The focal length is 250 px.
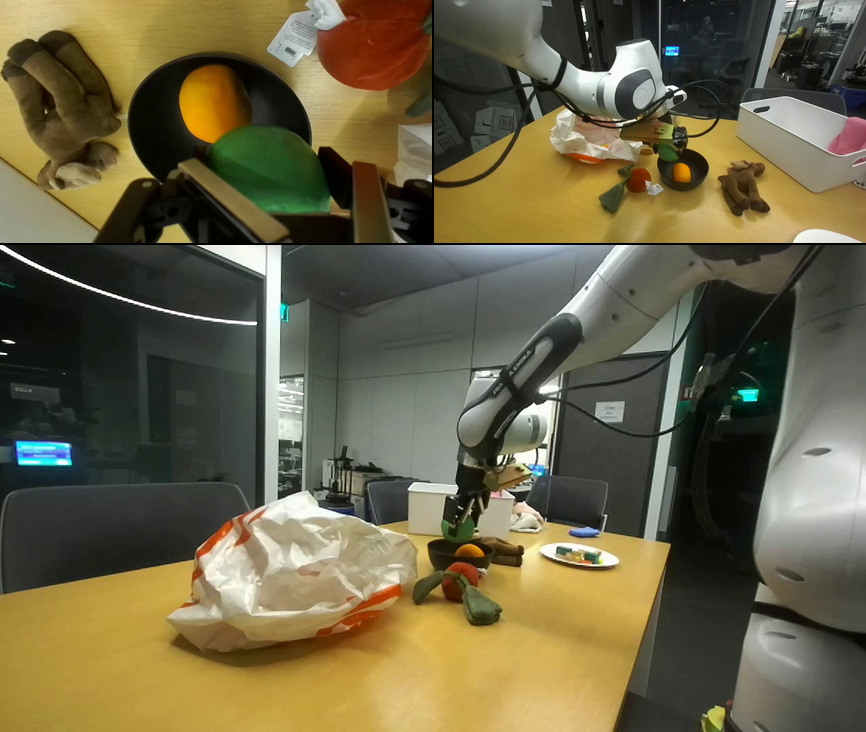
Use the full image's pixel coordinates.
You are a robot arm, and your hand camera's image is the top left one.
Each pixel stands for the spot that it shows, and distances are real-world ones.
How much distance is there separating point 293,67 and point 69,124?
0.242m

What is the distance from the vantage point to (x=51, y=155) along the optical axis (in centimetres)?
29.9

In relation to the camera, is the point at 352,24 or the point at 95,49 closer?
the point at 352,24

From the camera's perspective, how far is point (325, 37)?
7.08 inches

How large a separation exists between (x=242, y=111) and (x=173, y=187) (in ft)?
0.353

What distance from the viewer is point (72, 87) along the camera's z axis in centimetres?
26.0

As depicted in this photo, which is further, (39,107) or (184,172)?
(39,107)

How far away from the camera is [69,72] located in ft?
0.874

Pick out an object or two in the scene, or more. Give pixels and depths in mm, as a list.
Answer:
- green apple (270, 172): 122 mm

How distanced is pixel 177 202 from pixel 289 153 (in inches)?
2.45

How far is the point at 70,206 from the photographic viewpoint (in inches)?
17.50

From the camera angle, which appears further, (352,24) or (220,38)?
(220,38)

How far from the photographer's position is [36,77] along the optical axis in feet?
0.807

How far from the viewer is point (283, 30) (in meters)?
0.229

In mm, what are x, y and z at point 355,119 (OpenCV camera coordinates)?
(149, -3, 266)

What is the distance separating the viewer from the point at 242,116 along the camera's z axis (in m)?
0.206

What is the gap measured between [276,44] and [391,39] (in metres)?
0.098

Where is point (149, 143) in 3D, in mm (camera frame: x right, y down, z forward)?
(-73, 23, 267)
